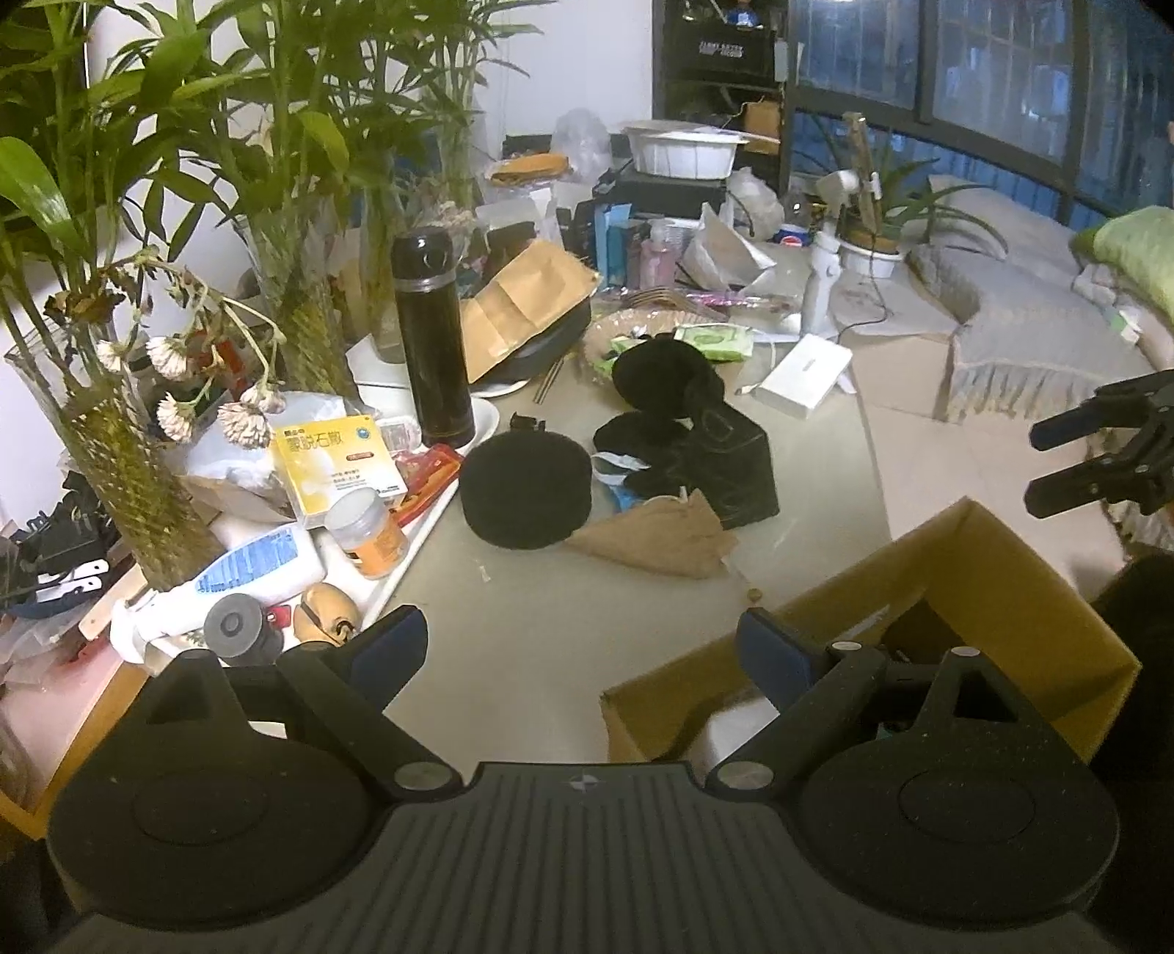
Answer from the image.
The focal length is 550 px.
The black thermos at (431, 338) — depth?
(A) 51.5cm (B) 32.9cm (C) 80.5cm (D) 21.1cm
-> A
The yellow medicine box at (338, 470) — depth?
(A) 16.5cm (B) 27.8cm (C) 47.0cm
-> C
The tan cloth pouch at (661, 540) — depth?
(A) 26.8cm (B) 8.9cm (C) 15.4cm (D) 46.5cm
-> D
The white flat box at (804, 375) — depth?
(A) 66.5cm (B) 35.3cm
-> A
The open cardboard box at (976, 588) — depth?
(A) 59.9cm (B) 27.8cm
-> B
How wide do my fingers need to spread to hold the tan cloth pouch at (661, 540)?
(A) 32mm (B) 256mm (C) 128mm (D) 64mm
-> D
